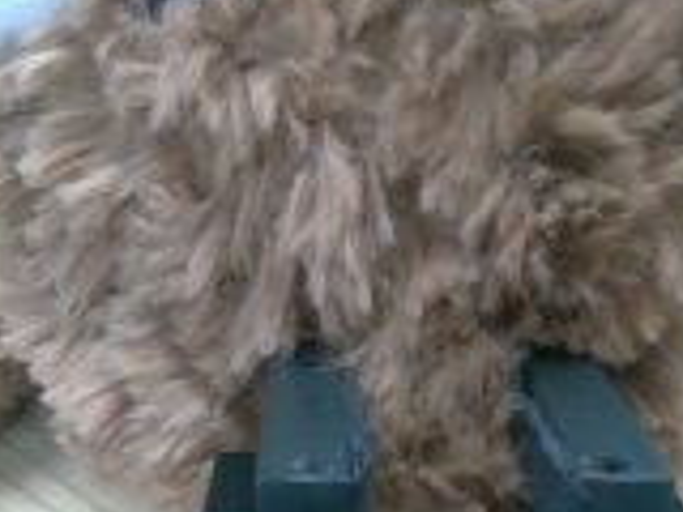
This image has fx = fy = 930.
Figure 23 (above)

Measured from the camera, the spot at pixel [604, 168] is 0.087 metres away.
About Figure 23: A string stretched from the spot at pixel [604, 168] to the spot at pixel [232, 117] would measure 0.035 metres.
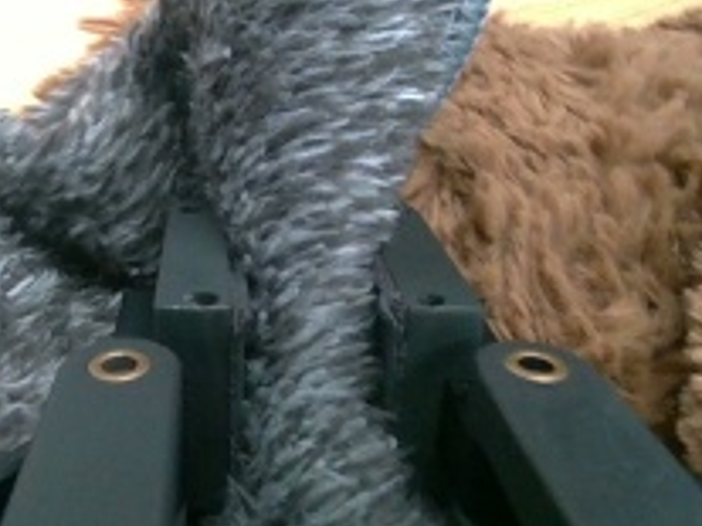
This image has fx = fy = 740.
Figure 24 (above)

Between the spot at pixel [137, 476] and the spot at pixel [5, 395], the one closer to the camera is the spot at pixel [137, 476].
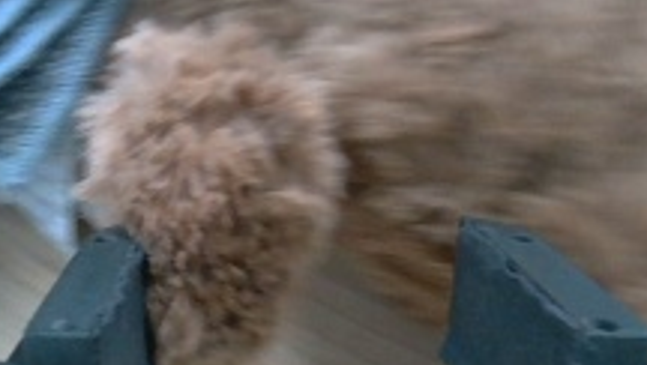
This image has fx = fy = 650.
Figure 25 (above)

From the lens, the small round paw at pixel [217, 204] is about 0.090 metres away.
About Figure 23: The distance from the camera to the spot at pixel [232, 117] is 0.089 metres.
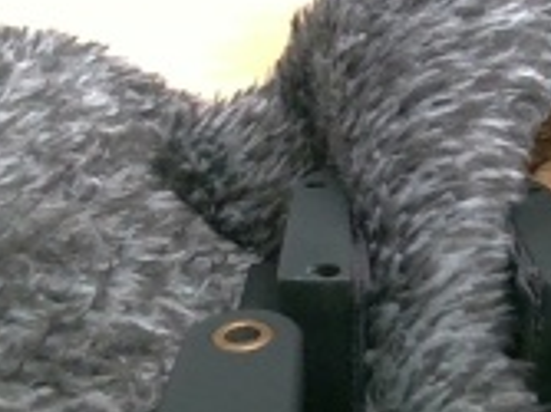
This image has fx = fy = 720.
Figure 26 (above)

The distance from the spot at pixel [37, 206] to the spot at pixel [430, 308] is 0.081 metres.
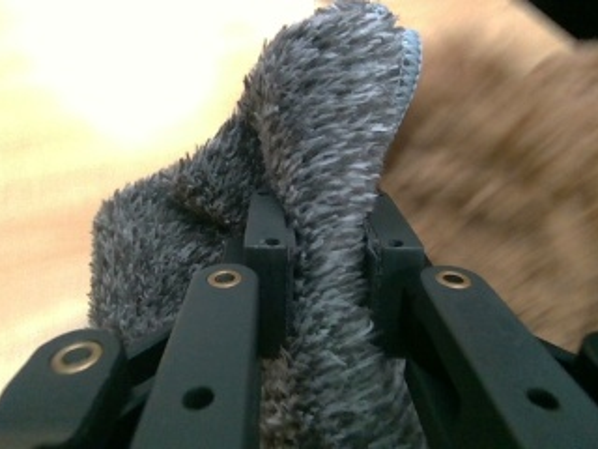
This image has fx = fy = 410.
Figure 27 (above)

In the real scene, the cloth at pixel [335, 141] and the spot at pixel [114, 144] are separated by 0.189 metres, point to point.
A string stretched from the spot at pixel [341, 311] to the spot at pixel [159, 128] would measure 0.210 metres.
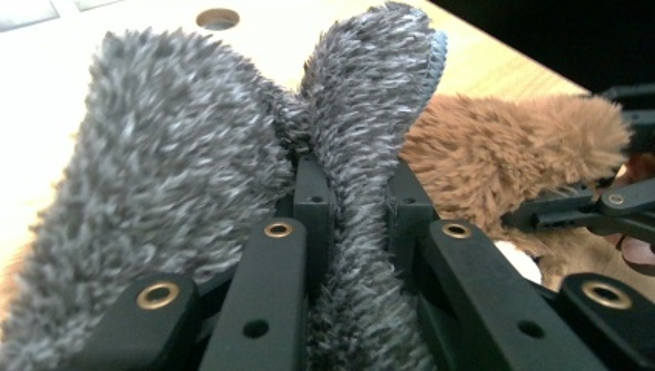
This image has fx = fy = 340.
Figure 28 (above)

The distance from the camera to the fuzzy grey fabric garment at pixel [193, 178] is 0.092 metres.
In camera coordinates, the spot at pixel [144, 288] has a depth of 0.062 metres.
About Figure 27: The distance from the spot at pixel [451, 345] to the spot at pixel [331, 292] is 0.032 metres.
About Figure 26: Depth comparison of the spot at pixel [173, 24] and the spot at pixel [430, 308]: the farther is the spot at pixel [173, 24].
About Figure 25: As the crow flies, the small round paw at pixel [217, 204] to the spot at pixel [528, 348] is 0.044 metres.
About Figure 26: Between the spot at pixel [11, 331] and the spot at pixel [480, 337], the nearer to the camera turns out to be the spot at pixel [480, 337].
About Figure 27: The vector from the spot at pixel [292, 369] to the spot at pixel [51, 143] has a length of 0.217 metres.
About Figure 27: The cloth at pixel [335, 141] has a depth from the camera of 0.097 metres.
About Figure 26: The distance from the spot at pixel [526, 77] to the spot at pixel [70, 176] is 0.092 metres.
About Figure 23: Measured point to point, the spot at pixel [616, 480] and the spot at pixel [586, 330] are 0.022 metres apart.
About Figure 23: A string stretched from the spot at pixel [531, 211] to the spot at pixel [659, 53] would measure 0.018 metres.
